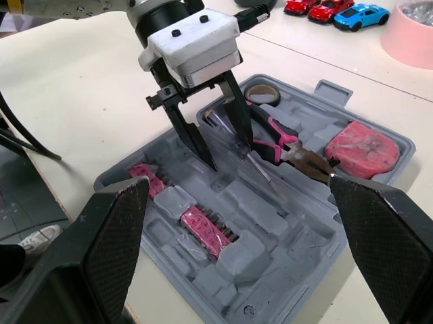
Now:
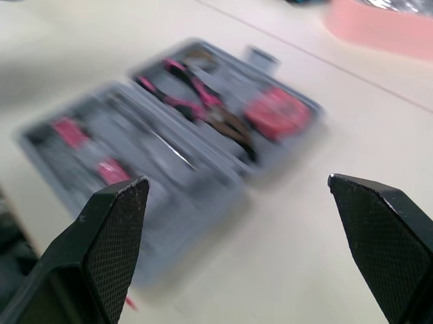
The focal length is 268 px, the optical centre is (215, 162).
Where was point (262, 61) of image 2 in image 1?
[333, 94]
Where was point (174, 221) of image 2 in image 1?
[275, 278]
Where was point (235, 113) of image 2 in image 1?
[315, 151]
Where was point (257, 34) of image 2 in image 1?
[315, 64]
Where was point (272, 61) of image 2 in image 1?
[347, 94]
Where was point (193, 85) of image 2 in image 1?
[264, 123]
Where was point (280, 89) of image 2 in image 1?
[358, 123]
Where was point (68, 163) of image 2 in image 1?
[150, 212]
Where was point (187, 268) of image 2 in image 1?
out of view
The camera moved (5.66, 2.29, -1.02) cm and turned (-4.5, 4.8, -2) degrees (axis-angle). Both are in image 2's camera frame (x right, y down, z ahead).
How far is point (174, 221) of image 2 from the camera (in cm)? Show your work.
Same point in image 1: (275, 278)
Lens distortion: small
With the camera's turn undone = (275, 278) rotated by (4.5, -4.8, 2) degrees = (247, 254)
Shift in x = 247 - 174 = 73 px
Pixels from centre = 247 - 215 = 32 px
Depth = (focal length * move right - pixels from centre * move ahead) / shift = (268 * 5.66 - 32 * (-1.02)) / 73 = (1516.88 - (-32.64)) / 73 = 1549.52 / 73 = 21.2 cm
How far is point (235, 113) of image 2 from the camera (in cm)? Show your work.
Same point in image 1: (315, 151)
Lens distortion: small
With the camera's turn undone = (315, 151) rotated by (4.5, -4.8, 2) degrees = (291, 133)
Shift in x = 291 - 235 = 56 px
Pixels from centre = 291 - 215 = 76 px
Depth = (focal length * move right - pixels from centre * move ahead) / shift = (268 * 5.66 - 76 * (-1.02)) / 56 = (1516.88 - (-77.52)) / 56 = 1594.4 / 56 = 28.5 cm
